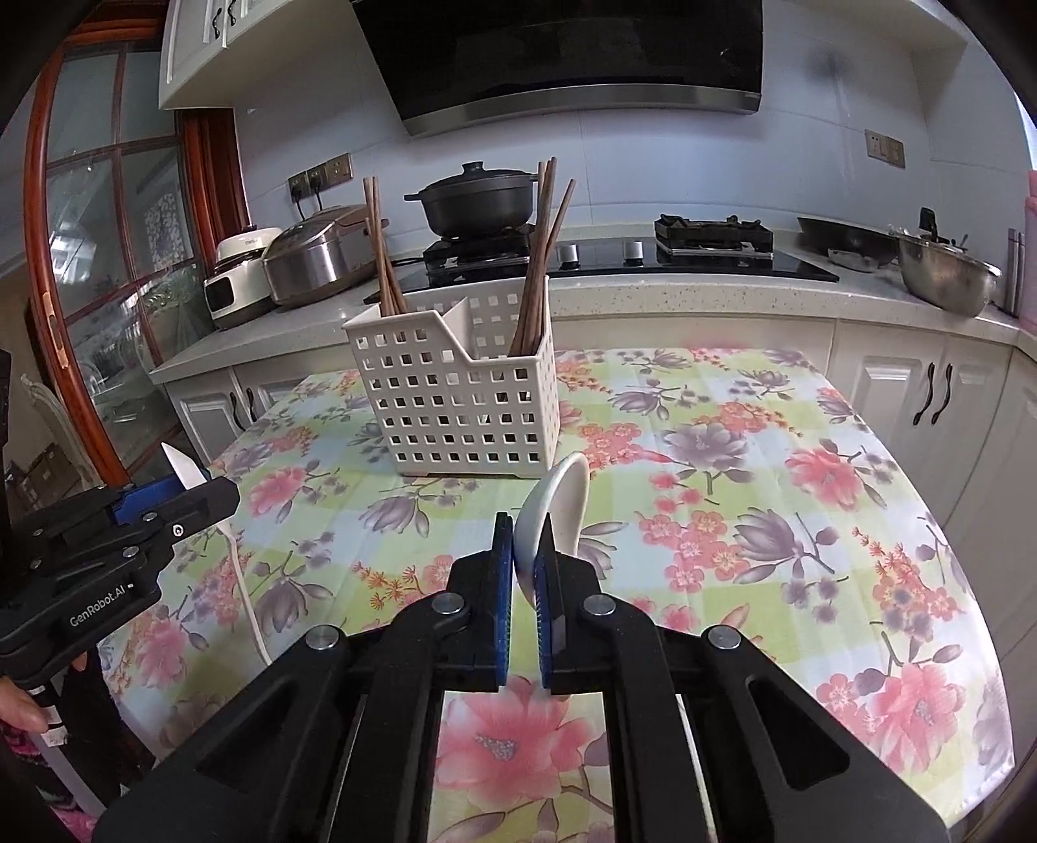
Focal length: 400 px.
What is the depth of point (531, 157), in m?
0.882
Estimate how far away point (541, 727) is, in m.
0.159
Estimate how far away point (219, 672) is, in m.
0.182
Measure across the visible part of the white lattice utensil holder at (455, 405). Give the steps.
Actual size ≈ 16.2 cm
Edges: (444, 288), (464, 473)
Apparent size = √((464 - 444)² + (473 - 288)²) = 186 px
